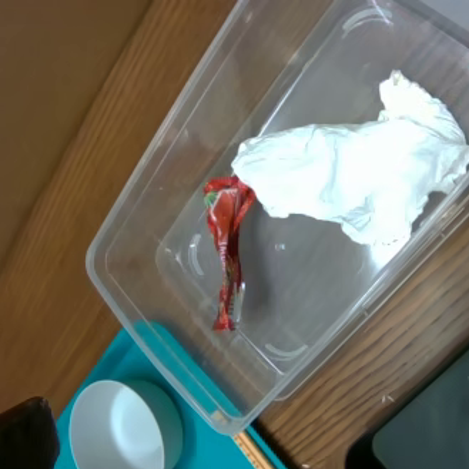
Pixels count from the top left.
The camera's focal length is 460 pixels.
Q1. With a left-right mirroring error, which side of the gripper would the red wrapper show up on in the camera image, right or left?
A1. Right.

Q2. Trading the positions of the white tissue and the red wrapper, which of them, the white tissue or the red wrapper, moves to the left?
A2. The white tissue.

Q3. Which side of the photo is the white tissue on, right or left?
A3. Right.

